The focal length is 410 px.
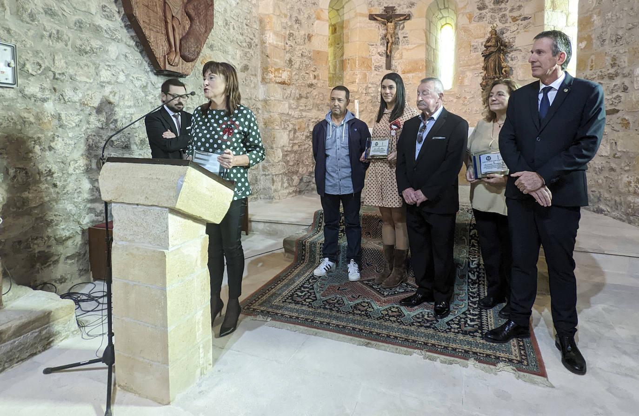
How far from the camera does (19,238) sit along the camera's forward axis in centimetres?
273

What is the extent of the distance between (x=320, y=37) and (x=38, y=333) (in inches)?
241

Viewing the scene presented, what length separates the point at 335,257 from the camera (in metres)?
3.42

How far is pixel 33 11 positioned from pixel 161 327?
2.47 metres

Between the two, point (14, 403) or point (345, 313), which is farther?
point (345, 313)

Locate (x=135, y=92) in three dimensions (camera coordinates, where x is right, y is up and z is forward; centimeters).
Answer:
(-165, 103, 363)

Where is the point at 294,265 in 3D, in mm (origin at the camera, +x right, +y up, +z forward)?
(-223, -513, 3643)

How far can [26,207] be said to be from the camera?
9.02 feet

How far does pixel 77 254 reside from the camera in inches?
123

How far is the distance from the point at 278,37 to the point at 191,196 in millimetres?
5228

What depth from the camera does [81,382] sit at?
185cm

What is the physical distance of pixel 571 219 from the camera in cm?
197

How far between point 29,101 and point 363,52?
19.5ft

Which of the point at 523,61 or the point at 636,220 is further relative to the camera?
the point at 523,61

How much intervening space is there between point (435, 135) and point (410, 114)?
0.52 metres

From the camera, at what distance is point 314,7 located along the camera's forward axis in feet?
22.2

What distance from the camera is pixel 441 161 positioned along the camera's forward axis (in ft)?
8.11

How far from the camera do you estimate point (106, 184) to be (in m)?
1.68

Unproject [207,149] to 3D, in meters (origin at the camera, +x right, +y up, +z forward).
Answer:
(-0.61, 0.32, 2.21)

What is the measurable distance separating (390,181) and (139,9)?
8.44ft

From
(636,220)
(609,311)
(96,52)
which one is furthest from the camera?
(636,220)

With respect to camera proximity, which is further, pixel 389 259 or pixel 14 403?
pixel 389 259

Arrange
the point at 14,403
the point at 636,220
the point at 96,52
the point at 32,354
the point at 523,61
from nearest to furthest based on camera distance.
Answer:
the point at 14,403, the point at 32,354, the point at 96,52, the point at 636,220, the point at 523,61
